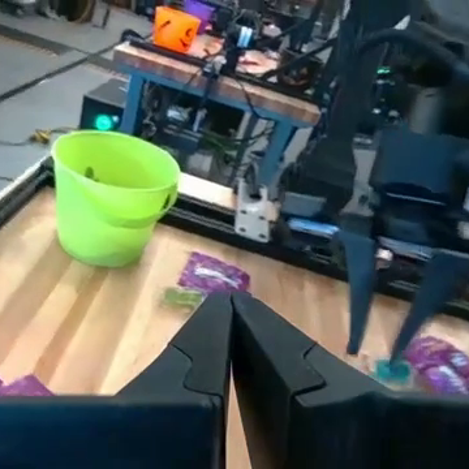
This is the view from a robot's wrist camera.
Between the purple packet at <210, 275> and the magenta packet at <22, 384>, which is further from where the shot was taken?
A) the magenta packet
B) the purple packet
B
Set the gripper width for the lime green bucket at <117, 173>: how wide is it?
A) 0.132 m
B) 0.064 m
A
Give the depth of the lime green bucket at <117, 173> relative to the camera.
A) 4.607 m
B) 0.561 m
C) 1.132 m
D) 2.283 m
B
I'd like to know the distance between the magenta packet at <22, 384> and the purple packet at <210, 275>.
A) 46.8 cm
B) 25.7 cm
B
